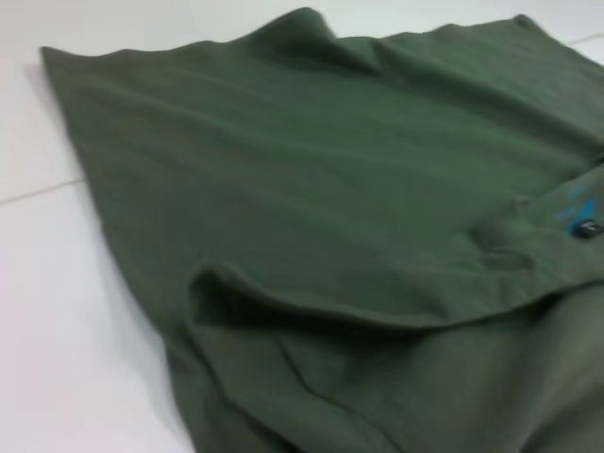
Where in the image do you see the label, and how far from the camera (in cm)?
(580, 213), 37.8 cm

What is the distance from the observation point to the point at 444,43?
1.839 ft

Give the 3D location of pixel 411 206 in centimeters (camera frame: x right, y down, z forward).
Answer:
(7.4, -1.5, 36.6)

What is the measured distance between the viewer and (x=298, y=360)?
26.7 centimetres

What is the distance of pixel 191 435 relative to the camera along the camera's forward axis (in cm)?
23.5

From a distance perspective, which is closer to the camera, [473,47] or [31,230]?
[31,230]

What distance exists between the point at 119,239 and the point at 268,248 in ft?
0.27

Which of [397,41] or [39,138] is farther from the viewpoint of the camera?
[397,41]

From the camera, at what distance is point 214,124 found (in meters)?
0.40

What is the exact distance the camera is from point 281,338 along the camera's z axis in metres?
0.28

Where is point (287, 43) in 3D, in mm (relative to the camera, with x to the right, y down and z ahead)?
(-7, -158, 490)

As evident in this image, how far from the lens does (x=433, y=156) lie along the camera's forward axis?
16.18 inches

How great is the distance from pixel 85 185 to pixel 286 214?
0.394 ft

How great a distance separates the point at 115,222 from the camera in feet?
1.06

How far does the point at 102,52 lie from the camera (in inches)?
18.24

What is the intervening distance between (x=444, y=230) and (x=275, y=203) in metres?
0.11

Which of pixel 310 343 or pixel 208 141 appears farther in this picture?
pixel 208 141

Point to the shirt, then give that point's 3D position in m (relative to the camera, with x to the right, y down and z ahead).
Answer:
(329, 189), at (0.022, -0.027, 0.369)

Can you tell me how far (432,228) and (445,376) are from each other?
0.11m
